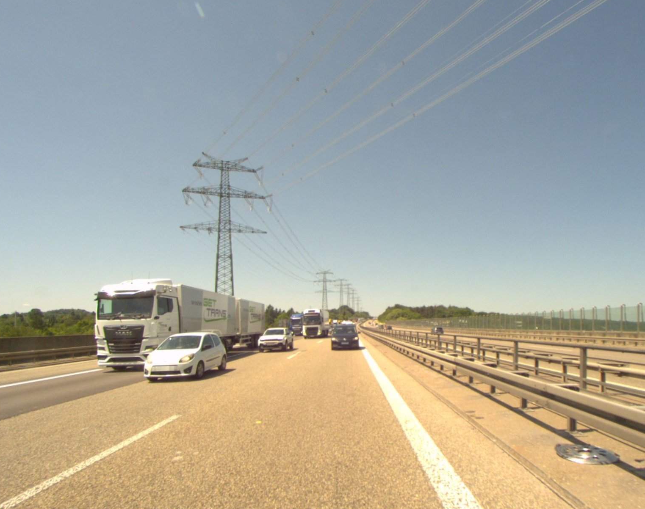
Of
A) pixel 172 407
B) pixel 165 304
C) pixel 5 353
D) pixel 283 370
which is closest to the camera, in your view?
pixel 172 407

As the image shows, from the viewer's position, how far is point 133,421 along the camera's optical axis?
7.00 metres

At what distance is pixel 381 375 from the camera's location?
11.7 metres

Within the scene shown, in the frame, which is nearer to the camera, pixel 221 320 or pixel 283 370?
pixel 283 370

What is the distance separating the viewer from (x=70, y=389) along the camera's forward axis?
11.6 m

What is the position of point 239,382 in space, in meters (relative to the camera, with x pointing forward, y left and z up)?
(11.44, 2.52, -3.91)

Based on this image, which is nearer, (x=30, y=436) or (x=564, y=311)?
(x=30, y=436)

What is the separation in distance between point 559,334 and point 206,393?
1754 inches

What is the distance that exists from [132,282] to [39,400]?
765 cm

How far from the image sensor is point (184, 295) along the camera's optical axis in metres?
17.7

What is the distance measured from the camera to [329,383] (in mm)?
10640

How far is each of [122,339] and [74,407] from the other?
662 centimetres

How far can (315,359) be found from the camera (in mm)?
18090

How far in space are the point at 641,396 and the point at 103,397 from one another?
42.2 feet

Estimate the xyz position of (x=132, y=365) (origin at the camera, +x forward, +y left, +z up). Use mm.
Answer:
(14763, 7232, -4291)

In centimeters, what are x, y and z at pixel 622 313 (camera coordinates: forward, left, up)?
(3193, -2655, -510)

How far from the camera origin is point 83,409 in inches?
328

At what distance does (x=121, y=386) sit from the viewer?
11.7 m

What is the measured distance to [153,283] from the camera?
650 inches

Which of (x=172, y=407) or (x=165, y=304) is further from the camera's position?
(x=165, y=304)

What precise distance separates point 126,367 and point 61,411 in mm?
6953

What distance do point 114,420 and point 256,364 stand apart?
10128 mm

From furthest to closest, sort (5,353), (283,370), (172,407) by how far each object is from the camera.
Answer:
(5,353) → (283,370) → (172,407)
